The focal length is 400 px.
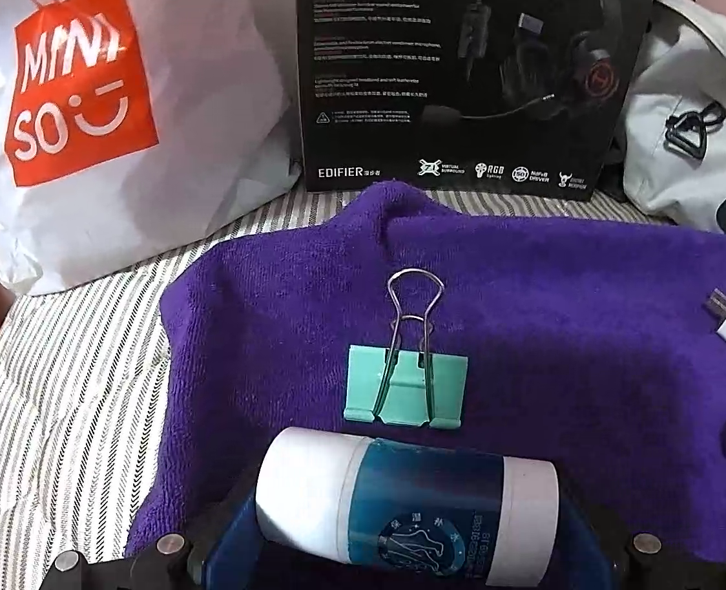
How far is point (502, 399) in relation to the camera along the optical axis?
5.51 inches

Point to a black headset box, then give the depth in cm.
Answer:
(466, 46), 18.9 cm

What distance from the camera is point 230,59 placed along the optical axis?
164 millimetres

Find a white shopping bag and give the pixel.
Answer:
(92, 104)

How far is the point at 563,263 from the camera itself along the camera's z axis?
0.176m

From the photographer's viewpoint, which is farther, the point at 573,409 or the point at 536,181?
the point at 536,181

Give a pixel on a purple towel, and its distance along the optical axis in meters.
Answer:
[544,311], 0.172 meters

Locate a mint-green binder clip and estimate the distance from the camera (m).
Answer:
(408,388), 0.131 m

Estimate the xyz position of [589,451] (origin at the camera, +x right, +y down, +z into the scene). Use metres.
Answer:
(0.084, 0.056, 0.121)

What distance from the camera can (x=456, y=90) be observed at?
0.210 m

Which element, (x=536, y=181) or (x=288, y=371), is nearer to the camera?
(x=288, y=371)

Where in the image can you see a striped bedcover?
(59, 375)

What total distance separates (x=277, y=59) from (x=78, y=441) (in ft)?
0.731

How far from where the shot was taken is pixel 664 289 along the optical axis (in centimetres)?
17.9

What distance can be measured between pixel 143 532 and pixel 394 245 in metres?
0.138

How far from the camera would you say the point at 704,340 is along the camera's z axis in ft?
0.516

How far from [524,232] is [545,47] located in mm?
126

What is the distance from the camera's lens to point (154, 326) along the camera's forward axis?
183mm

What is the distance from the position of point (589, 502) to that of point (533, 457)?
5.2 centimetres

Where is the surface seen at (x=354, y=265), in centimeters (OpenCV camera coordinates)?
(-0.4, -1.2, 15.9)

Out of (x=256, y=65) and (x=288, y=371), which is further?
(x=256, y=65)

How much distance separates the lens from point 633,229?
0.174 meters

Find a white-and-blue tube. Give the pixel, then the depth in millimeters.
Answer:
(408, 508), 77 millimeters
